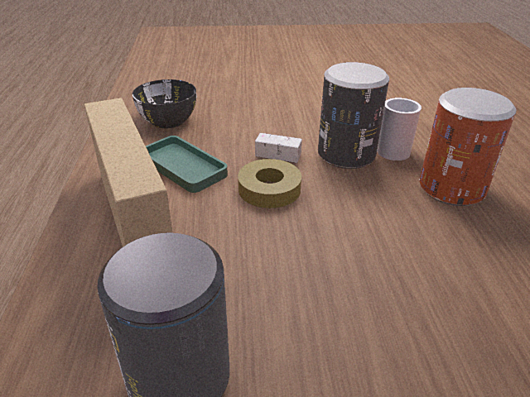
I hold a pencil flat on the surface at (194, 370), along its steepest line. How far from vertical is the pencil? 0 degrees
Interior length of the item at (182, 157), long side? 10.4 cm
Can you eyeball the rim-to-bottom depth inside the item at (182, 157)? 1.0 cm
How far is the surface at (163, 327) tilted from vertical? 1 degree
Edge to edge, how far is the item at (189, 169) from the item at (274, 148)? 5.1 cm
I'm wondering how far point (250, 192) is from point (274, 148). 9.8 cm
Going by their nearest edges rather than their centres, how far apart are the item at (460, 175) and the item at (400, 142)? 3.8 cm
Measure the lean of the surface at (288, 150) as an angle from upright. 1 degree
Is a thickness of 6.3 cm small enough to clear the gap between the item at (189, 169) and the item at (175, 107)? no
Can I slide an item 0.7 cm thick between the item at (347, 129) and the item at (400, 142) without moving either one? no
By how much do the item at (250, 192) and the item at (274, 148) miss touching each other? 2.9 cm
